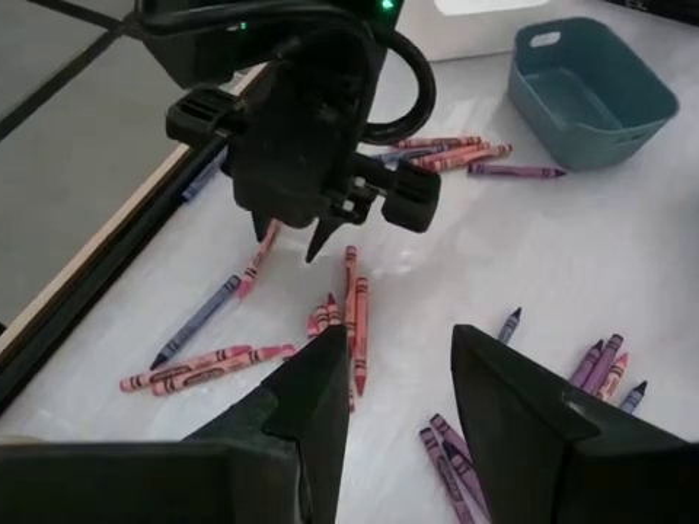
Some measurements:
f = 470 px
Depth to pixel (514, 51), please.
0.468m
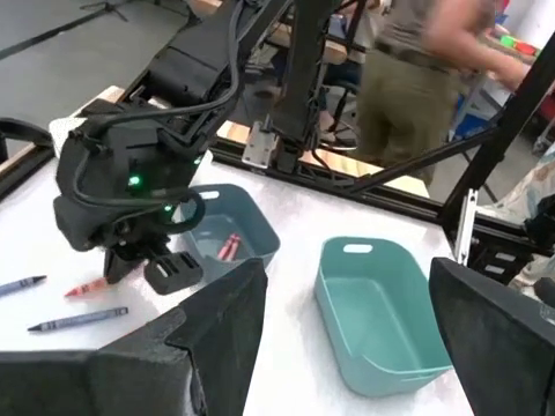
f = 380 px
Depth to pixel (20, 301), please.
0.419m
